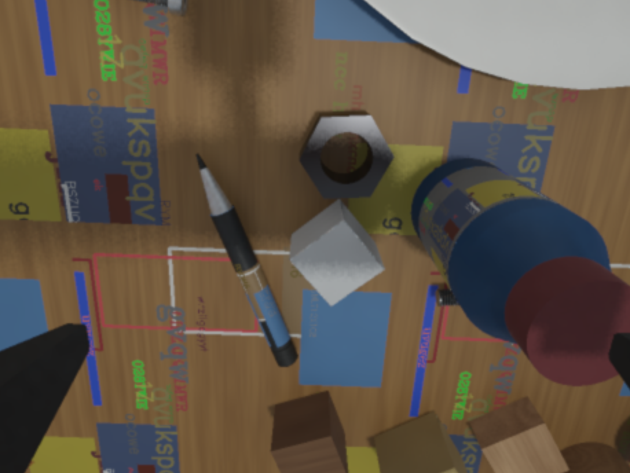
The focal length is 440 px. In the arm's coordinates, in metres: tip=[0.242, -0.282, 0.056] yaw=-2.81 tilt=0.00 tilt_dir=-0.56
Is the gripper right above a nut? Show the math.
Nut: at (356, 178)
Where the gripper would land: (328, 190)
Gap right in the picture: about 0.011 m
Gap up in the picture: about 0.009 m
Picture right, in the arm's axes = (cos(yaw), sin(yaw)) = (cos(-2.81), sin(-2.81)) = (-0.946, -0.326)
Picture up, in the arm's axes = (-sin(yaw), cos(yaw)) = (0.326, -0.946)
Move = gap right * picture right + gap up * picture up = 0.011 * (-0.946, -0.326) + 0.009 * (0.326, -0.946) = (-0.007, -0.012) m
New position = tip + move = (0.242, -0.282) + (-0.007, -0.012) = (0.235, -0.294) m
Distance to move = sqrt((-0.007)^2 + (-0.012)^2) = 0.014 m
Lined up (within 0.02 m)? 0.014 < 0.02, so yes
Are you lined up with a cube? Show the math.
Cube: at (334, 253)
Where the gripper would land: (328, 190)
Gap right in the picture: about 0.001 m
Gap up in the picture: about -0.017 m
Picture right, in the arm's axes = (cos(yaw), sin(yaw)) = (cos(-2.81), sin(-2.81)) = (-0.946, -0.326)
Picture up, in the arm's axes = (-sin(yaw), cos(yaw)) = (0.326, -0.946)
Move = gap right * picture right + gap up * picture up = 0.001 * (-0.946, -0.326) + (-0.017) * (0.326, -0.946) = (-0.006, 0.016) m
New position = tip + move = (0.242, -0.282) + (-0.006, 0.016) = (0.236, -0.266) m
Distance to move = sqrt((-0.006)^2 + 0.016^2) = 0.017 m
Lined up (within 0.02 m)? 0.017 < 0.02, so yes
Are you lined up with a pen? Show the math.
Pen: at (248, 270)
Where the gripper would land: (328, 190)
Gap right in the picture: about -0.035 m
Gap up in the picture: about -0.033 m
Picture right, in the arm's axes = (cos(yaw), sin(yaw)) = (cos(-2.81), sin(-2.81)) = (-0.946, -0.326)
Picture up, in the arm's axes = (-sin(yaw), cos(yaw)) = (0.326, -0.946)
Move = gap right * picture right + gap up * picture up = -0.035 * (-0.946, -0.326) + (-0.033) * (0.326, -0.946) = (0.022, 0.043) m
New position = tip + move = (0.242, -0.282) + (0.022, 0.043) = (0.264, -0.239) m
Distance to move = sqrt(0.022^2 + 0.043^2) = 0.048 m
Lined up (within 0.02 m)? 0.048 >= 0.02, so no
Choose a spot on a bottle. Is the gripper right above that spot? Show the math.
Bottle: at (527, 270)
Where the gripper would land: (328, 190)
Gap right in the picture: about 0.049 m
Gap up in the picture: about 0.003 m
Picture right, in the arm's axes = (cos(yaw), sin(yaw)) = (cos(-2.81), sin(-2.81)) = (-0.946, -0.326)
Picture up, in the arm's axes = (-sin(yaw), cos(yaw)) = (0.326, -0.946)
Move = gap right * picture right + gap up * picture up = 0.049 * (-0.946, -0.326) + 0.003 * (0.326, -0.946) = (-0.045, -0.019) m
New position = tip + move = (0.242, -0.282) + (-0.045, -0.019) = (0.197, -0.301) m
Distance to move = sqrt((-0.045)^2 + (-0.019)^2) = 0.049 m
Lined up (within 0.02 m)? 0.049 >= 0.02, so no
